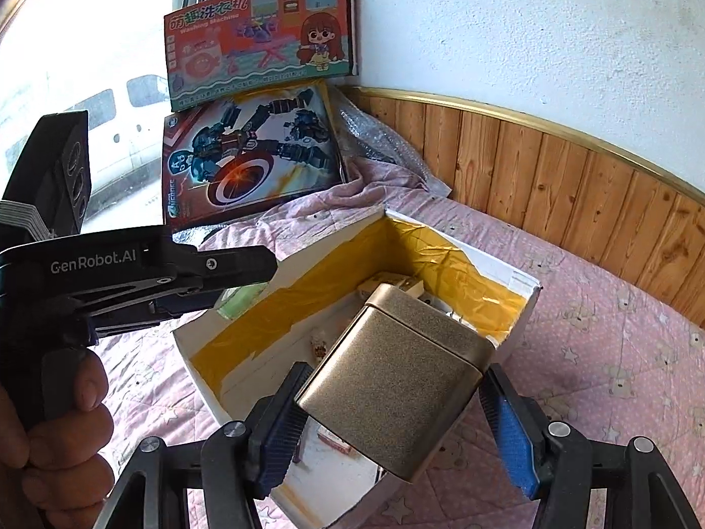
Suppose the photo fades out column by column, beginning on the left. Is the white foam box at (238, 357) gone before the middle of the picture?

Yes.

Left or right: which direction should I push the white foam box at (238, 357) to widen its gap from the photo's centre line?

Left.

